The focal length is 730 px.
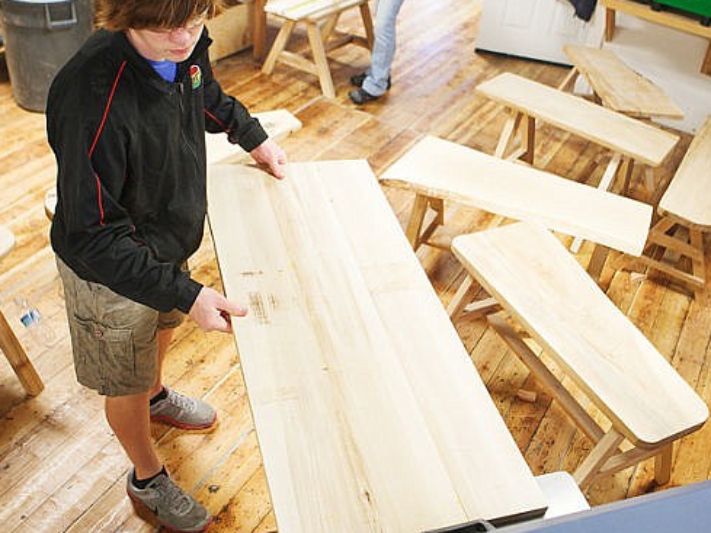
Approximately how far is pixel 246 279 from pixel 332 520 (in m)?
0.64

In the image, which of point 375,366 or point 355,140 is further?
point 355,140

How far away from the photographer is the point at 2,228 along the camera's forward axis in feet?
7.35

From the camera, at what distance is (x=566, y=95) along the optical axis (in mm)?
3522

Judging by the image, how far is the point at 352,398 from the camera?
1.40m

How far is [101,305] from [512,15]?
4180mm

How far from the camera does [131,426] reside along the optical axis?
1825 millimetres

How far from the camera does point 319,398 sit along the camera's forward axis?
1397 millimetres

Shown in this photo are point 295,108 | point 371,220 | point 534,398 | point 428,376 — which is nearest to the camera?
point 428,376

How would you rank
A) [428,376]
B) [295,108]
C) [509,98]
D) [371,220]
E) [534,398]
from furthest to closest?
[295,108] → [509,98] → [534,398] → [371,220] → [428,376]

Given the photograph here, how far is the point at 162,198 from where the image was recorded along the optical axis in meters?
1.48

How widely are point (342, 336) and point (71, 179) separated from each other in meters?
0.61

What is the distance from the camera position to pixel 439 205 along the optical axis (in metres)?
3.00

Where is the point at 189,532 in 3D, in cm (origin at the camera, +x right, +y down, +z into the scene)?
(-45, 73, 206)

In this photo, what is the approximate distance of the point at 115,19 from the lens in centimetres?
123

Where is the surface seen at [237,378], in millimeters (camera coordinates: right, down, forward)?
(-401, 381, 2541)

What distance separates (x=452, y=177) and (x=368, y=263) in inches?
43.6

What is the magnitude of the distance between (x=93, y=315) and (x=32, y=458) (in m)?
0.88

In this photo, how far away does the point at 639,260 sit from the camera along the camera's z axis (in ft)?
10.8

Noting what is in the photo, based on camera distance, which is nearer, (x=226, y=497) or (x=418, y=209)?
(x=226, y=497)

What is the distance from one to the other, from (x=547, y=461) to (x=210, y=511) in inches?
42.6

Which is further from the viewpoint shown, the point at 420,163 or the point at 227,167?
the point at 420,163

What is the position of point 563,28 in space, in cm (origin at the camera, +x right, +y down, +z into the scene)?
(142, -163, 486)
